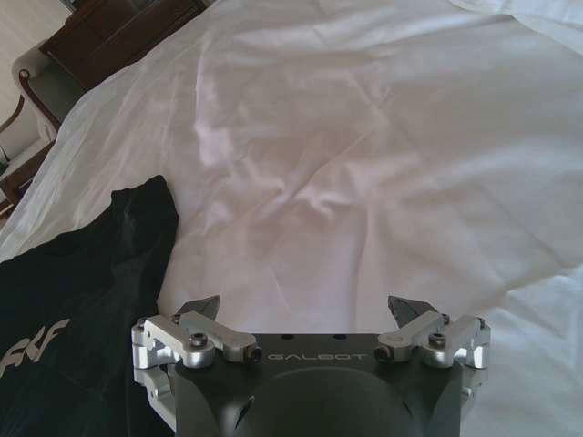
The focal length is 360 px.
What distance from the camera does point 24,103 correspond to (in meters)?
3.072

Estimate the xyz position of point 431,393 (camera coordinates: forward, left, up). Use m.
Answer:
(0.098, -0.040, -0.048)

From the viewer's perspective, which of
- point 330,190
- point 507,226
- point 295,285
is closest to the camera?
point 507,226

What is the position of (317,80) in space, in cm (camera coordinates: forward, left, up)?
(47.4, -3.9, 18.9)

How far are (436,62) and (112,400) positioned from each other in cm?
43.6

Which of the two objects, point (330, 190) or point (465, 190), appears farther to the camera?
point (330, 190)

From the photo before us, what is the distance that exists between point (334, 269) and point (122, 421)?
0.674 feet

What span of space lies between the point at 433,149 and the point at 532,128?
0.064 meters

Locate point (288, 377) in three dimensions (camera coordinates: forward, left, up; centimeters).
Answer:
(10.3, 0.0, -4.5)

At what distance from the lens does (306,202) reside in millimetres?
330

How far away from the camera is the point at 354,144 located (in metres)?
0.345

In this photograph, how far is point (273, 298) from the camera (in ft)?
0.929

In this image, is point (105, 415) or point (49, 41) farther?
point (49, 41)

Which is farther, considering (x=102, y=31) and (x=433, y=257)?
(x=102, y=31)

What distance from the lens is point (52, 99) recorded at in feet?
8.634

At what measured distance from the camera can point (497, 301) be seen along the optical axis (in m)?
0.193

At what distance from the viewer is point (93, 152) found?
834 mm

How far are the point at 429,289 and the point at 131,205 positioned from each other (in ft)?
1.338

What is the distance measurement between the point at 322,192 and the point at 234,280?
11.3cm

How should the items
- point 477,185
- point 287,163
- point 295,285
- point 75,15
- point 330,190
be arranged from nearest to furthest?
point 477,185 < point 295,285 < point 330,190 < point 287,163 < point 75,15

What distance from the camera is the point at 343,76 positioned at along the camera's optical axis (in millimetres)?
443

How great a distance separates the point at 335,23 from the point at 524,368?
0.520m

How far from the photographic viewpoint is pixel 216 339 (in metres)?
0.124
